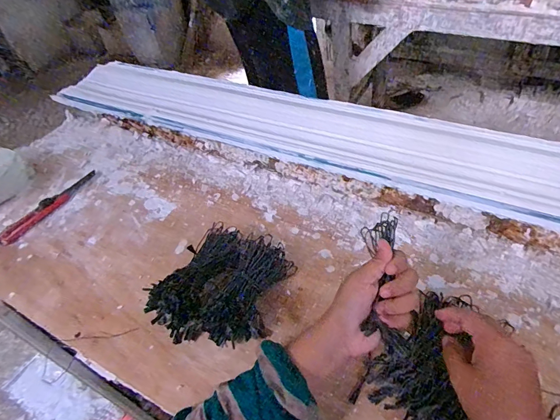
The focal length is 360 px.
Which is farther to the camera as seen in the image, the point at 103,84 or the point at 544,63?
the point at 544,63

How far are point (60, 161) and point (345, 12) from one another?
43.78 inches

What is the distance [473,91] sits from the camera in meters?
2.166

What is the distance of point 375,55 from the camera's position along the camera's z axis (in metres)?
1.412

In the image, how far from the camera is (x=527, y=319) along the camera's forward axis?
431mm

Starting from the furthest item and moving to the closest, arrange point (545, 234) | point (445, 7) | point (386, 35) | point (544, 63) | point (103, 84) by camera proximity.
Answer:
1. point (544, 63)
2. point (386, 35)
3. point (445, 7)
4. point (103, 84)
5. point (545, 234)

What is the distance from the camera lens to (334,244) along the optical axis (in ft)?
1.789

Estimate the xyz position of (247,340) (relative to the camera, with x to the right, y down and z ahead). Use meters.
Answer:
(-0.039, 0.159, 0.442)

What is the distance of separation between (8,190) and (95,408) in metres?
0.827

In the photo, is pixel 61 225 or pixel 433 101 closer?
pixel 61 225

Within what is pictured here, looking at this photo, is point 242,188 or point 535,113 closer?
point 242,188

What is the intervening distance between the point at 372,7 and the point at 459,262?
111.7cm

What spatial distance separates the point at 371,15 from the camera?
130.4 cm

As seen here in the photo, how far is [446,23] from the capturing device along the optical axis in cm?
120.2

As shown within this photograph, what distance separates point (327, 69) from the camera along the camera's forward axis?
1531 mm

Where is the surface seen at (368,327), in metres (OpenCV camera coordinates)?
(0.086, 0.114, 0.347)

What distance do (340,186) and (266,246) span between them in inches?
7.19

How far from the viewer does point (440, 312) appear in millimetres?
369

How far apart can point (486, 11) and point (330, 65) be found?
1.946 ft

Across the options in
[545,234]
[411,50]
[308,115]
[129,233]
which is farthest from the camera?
[411,50]

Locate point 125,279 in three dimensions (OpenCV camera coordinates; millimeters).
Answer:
(-224, 101, 537)

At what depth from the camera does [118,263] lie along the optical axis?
558 millimetres

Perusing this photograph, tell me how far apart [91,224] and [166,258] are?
6.50 inches
